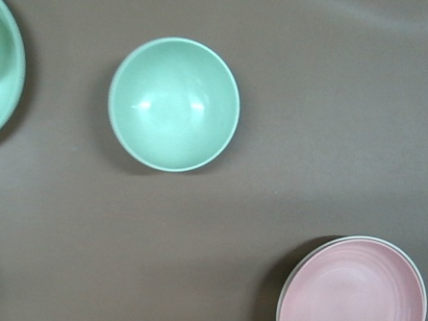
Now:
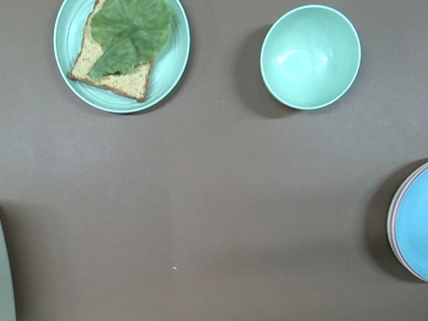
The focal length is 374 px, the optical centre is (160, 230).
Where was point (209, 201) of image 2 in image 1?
[53, 276]
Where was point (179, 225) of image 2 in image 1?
[13, 306]
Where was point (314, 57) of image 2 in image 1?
[191, 103]
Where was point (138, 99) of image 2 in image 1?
out of view
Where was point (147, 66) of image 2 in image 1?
out of view
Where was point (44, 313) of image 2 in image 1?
out of view
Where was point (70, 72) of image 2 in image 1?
out of view
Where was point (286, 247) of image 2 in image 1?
out of view
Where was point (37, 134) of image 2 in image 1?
out of view
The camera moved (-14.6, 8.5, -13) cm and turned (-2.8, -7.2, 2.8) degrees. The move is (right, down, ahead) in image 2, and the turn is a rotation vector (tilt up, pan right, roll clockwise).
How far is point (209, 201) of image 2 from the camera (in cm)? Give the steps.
In image 1: (53, 276)
Lens distortion: small
With the camera's turn undone = (53, 276) rotated by (2.8, 7.2, -2.8) degrees = (105, 260)
Parallax in x = 105 - 209 = -104 px
Pixels from centre = 105 - 160 = -55 px
Depth = (focal length * move right - pixels from centre * move ahead) / parallax = (374 * (-14.6) - (-55) * (-13)) / (-104) = (-5460.4 - 715) / (-104) = -6175.4 / (-104) = 59.4 cm
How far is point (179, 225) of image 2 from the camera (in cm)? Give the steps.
In image 1: (13, 306)
Lens distortion: small
With the camera's turn undone = (13, 306) rotated by (2.8, 7.2, -2.8) degrees = (69, 290)
Parallax in x = 69 - 179 = -110 px
Pixels from centre = 69 - 160 = -91 px
Depth = (focal length * move right - pixels from centre * move ahead) / parallax = (374 * (-14.6) - (-91) * (-13)) / (-110) = (-5460.4 - 1183) / (-110) = -6643.4 / (-110) = 60.4 cm
